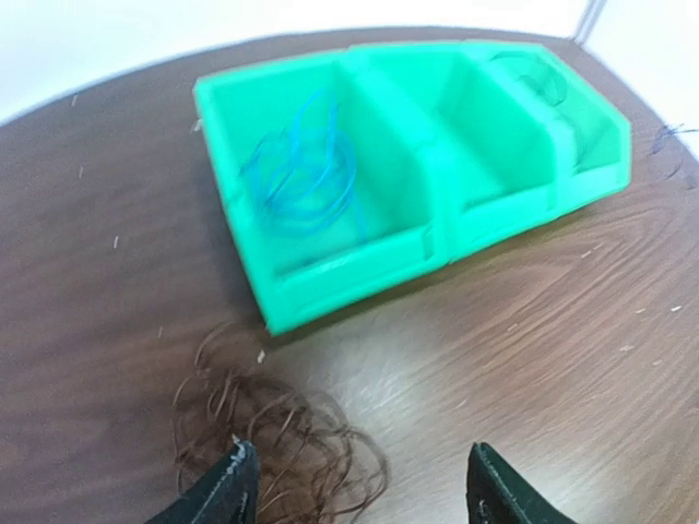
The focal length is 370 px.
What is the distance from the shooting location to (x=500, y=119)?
281mm

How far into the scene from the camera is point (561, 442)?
0.675ft

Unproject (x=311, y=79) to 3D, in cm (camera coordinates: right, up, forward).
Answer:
(-3.6, 15.1, 25.8)

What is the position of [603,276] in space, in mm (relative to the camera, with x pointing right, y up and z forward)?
(218, -3, 277)

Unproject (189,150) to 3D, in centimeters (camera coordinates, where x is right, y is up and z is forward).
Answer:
(-15.3, 11.2, 29.8)

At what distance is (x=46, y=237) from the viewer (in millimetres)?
240

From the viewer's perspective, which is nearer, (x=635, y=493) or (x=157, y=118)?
(x=635, y=493)

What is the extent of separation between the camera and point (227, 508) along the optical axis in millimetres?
70

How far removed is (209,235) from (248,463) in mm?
205

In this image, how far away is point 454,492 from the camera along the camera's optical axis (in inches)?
7.40

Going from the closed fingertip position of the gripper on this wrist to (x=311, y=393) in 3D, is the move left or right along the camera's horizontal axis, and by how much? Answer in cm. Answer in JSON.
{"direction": "left", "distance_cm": 2.9}

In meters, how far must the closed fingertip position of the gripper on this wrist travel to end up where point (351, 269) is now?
0.127

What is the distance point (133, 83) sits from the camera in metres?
0.350

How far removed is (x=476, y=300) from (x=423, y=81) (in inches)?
8.20

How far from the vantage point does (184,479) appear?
17.5 cm

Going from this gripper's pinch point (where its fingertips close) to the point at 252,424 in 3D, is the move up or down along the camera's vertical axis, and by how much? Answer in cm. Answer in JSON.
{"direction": "down", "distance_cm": 3.6}

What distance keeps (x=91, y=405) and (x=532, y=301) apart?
0.321 metres

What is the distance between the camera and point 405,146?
215mm

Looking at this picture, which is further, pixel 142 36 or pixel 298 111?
pixel 142 36

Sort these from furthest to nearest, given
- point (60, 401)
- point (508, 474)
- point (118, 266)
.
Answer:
point (118, 266) > point (60, 401) > point (508, 474)

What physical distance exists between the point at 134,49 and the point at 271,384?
47.2cm

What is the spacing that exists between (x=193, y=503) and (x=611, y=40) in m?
0.925

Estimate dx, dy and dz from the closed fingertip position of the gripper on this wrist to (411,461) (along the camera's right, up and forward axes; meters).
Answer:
(0.030, -0.058, 0.103)

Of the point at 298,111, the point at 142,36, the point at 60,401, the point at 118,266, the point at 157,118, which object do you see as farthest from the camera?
the point at 142,36

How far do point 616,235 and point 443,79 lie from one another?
0.757 ft

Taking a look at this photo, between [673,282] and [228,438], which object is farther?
[673,282]

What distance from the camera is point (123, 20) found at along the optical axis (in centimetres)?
32.7
